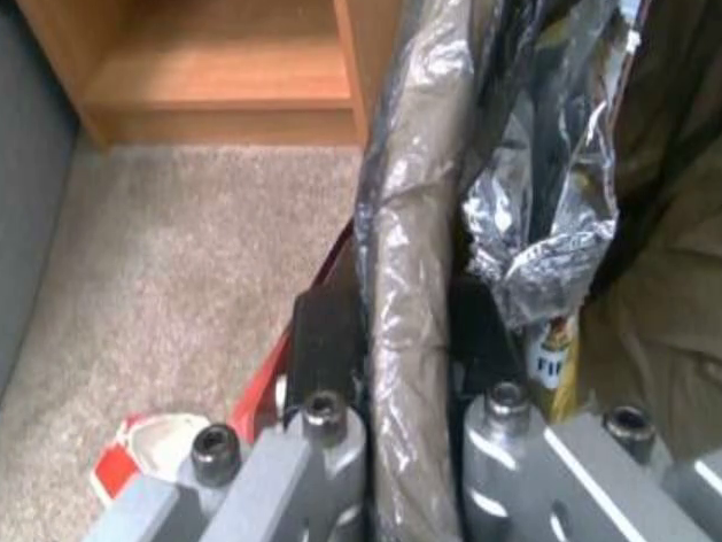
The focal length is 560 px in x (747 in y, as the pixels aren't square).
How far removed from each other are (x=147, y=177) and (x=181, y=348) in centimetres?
24.1

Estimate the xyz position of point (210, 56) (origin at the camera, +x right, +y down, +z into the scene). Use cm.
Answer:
(-21.0, -22.4, 78.1)

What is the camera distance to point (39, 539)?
0.570 m

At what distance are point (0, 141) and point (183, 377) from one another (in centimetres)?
30.6

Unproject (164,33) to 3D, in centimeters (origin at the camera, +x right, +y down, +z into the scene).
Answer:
(-29.0, -26.3, 82.4)

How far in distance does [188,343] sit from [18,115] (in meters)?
0.310

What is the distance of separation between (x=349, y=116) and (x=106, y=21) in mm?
394

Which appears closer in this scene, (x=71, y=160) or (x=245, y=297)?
(x=245, y=297)

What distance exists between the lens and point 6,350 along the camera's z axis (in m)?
0.649

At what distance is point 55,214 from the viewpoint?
0.745 meters

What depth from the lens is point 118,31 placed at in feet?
2.763

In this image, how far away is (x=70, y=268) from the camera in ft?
2.403

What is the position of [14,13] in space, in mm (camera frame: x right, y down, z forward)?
(-435, -242, 686)

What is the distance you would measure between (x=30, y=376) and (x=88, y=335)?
0.245 ft

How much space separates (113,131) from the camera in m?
0.822

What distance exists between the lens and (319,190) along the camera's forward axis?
729mm

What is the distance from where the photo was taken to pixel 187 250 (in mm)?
720

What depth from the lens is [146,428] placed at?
58.8 centimetres

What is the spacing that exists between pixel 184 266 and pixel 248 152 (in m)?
0.158
